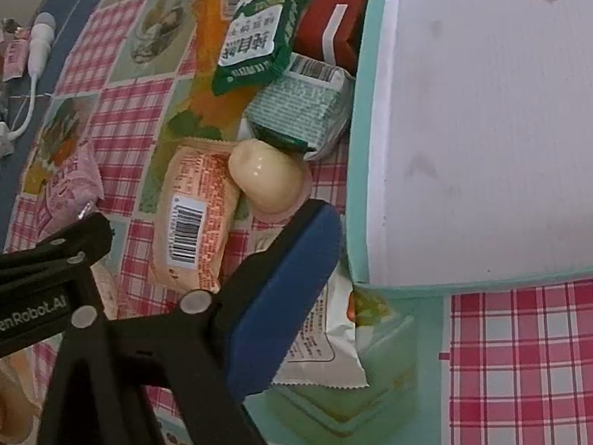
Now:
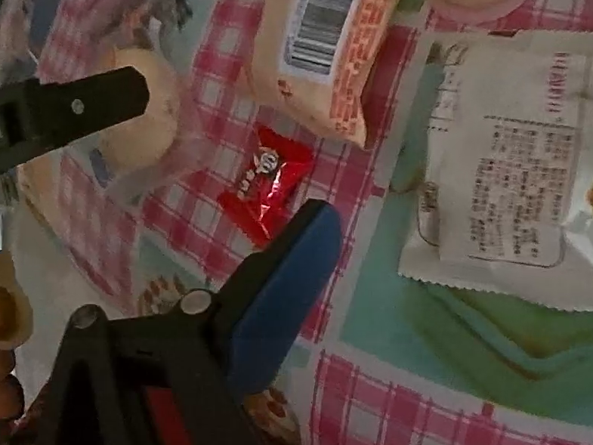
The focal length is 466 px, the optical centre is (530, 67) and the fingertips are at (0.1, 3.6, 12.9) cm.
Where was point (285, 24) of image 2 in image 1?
[167, 235]
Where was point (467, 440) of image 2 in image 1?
out of view
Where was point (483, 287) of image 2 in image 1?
[303, 381]
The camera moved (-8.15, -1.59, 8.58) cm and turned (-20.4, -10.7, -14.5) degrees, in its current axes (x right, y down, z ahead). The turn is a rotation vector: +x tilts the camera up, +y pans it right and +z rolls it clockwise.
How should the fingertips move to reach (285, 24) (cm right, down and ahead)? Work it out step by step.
Same point in image 1: (167, 235)
Lens distortion: too large to triangulate
Estimated depth ≈ 13.7 cm
Right of the camera ≈ -8.0 cm
Down from the camera ≈ -1.4 cm
From the fingertips = (right, down, depth) − fingertips = (-8.0, -1.4, 13.7) − (0.1, 3.6, 12.9) = (-8.1, -5.0, 0.8) cm
Is that point where the fingertips would close? no
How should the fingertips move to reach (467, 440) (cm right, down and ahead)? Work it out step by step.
Same point in image 1: out of view, so can't triangulate
Estimated depth ≈ 11.1 cm
Right of the camera ≈ -2.0 cm
Down from the camera ≈ 11.7 cm
From the fingertips = (right, down, depth) − fingertips = (-2.0, 11.7, 11.1) − (0.1, 3.6, 12.9) = (-2.1, 8.1, -1.8) cm
Is that point where the fingertips would close? no
